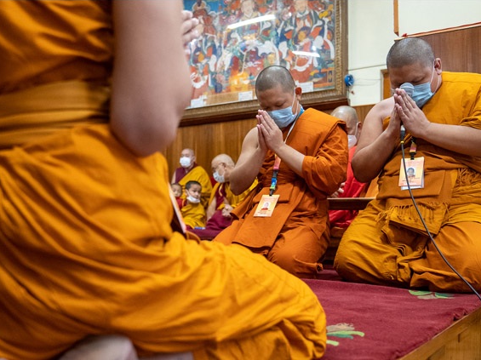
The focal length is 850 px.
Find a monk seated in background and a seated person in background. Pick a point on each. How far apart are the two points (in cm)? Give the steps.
Monk seated in background: at (449, 182), depth: about 312.5 cm
Seated person in background: at (293, 178), depth: about 350.0 cm
Gap across the image: about 53.5 cm
Depth gap = 350.0 - 312.5 = 37.5 cm
Total distance = sqrt(gap across the image^2 + depth gap^2) = sqrt(53.5^2 + 37.5^2) = 65.3 cm
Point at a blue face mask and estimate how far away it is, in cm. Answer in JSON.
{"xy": [422, 92], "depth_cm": 320.1}
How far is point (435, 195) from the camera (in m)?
3.119
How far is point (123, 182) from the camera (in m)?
1.796
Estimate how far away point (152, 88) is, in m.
1.774
